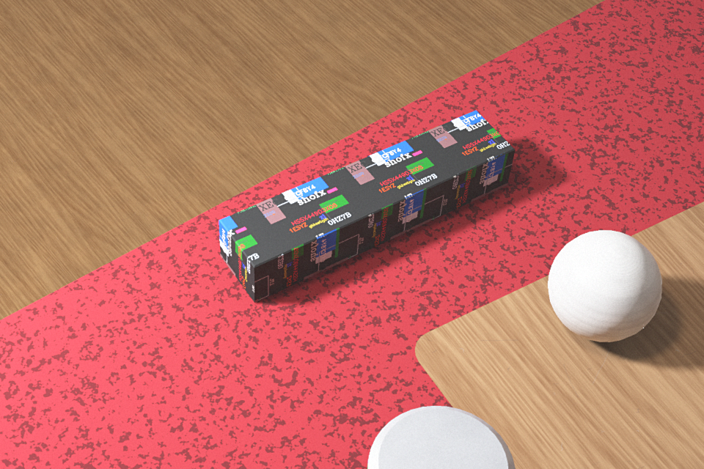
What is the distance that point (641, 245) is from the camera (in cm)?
69.8

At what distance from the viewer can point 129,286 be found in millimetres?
733

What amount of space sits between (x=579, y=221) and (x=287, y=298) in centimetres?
20.5

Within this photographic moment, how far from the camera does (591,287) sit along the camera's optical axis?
26.77 inches

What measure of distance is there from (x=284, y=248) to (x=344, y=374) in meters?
0.08

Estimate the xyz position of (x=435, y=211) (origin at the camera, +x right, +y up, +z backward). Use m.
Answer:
(0.055, 0.015, -0.776)

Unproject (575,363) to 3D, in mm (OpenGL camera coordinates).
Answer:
(134, -77, -713)

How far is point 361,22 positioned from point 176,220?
0.62 metres

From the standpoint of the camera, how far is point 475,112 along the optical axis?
0.80 meters

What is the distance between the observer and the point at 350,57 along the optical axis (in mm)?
2276

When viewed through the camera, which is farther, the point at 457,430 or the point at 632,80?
the point at 632,80

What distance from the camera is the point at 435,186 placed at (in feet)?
2.48

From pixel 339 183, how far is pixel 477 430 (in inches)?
9.94

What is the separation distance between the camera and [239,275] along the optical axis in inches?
28.90

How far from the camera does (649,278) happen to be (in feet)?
2.24

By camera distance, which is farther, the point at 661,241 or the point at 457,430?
the point at 661,241

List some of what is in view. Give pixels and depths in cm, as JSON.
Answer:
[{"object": "ball", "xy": [605, 286], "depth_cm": 67.7}]

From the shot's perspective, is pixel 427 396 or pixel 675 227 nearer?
pixel 427 396
